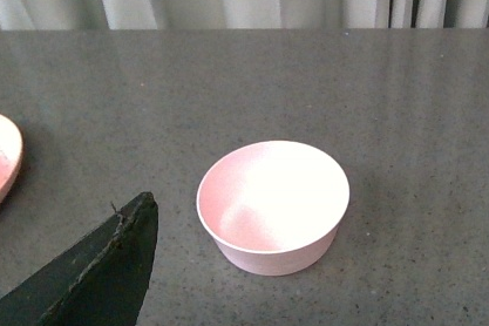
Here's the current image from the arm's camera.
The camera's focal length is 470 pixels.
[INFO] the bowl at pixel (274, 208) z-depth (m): 0.415
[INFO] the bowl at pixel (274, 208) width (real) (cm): 11.8
